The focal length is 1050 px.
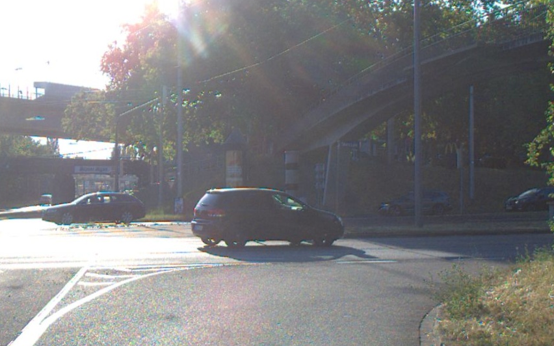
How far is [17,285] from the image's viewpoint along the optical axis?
53.3ft

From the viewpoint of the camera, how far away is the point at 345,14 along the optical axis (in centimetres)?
7395

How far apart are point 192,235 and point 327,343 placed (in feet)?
51.8

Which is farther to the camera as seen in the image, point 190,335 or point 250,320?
point 250,320

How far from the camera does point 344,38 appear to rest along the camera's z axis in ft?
254

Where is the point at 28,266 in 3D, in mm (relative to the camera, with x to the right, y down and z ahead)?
(-4877, 1742, 20284)

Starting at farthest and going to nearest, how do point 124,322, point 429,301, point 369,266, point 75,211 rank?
point 75,211
point 369,266
point 429,301
point 124,322

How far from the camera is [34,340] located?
1046cm

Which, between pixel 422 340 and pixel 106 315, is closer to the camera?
pixel 422 340

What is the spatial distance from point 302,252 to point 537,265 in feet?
26.4

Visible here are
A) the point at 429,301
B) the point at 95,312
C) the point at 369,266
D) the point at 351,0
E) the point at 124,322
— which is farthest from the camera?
the point at 351,0

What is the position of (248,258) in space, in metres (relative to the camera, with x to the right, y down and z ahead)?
(-0.64, 1.80, 23.08)

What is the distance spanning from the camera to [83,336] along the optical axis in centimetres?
1078

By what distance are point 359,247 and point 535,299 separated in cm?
1500

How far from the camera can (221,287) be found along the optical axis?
53.4ft

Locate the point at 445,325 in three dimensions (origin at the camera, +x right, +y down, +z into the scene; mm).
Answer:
(1784, 1550, 11337)

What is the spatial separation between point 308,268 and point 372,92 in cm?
3740

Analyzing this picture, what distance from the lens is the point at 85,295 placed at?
14913 millimetres

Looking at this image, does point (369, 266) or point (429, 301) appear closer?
point (429, 301)

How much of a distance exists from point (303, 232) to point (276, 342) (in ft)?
55.7

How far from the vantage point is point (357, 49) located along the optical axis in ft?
257

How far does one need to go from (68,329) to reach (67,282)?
599cm

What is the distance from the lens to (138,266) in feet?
66.8
